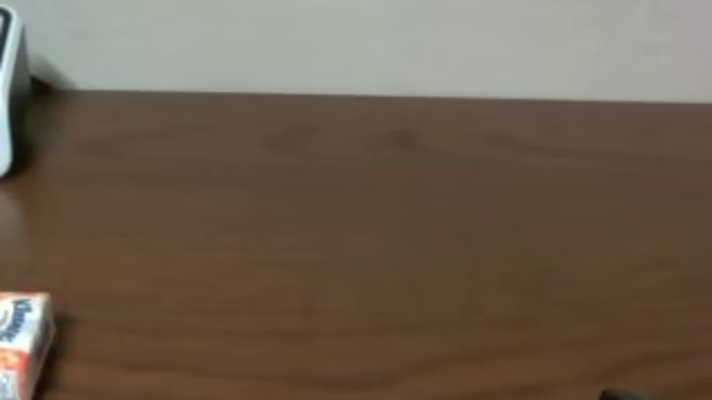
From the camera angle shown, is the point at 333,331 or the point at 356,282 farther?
the point at 356,282

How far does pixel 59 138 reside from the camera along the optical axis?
1.665ft

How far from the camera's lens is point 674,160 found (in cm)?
55.1

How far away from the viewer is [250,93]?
600 mm

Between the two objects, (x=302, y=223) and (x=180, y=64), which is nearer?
(x=302, y=223)

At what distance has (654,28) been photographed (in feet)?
1.984

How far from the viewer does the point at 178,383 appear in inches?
12.54

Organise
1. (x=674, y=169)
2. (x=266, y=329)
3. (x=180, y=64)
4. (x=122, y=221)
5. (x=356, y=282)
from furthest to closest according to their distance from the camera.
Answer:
(x=180, y=64) > (x=674, y=169) > (x=122, y=221) > (x=356, y=282) > (x=266, y=329)

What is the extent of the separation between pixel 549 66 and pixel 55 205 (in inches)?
15.57

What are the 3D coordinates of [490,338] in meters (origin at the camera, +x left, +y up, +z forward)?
(-0.062, -0.067, 0.370)

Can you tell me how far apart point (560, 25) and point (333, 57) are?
17.1 cm

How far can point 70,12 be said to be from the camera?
548mm

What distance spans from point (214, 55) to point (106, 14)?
3.61 inches

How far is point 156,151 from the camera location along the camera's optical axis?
49.9cm

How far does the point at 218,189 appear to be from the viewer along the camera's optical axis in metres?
0.465

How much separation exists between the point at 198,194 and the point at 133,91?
18.0 cm

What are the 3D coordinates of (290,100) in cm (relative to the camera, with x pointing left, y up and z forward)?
(5.5, 8.1, 59.2)

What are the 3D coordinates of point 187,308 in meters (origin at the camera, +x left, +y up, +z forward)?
(0.086, -0.055, 0.362)

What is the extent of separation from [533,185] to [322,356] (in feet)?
0.726

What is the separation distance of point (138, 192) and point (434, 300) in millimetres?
197

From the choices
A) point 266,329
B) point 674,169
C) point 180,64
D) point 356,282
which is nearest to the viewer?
point 266,329

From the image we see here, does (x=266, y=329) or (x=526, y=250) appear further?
(x=526, y=250)

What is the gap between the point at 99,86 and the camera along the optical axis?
58.4 centimetres
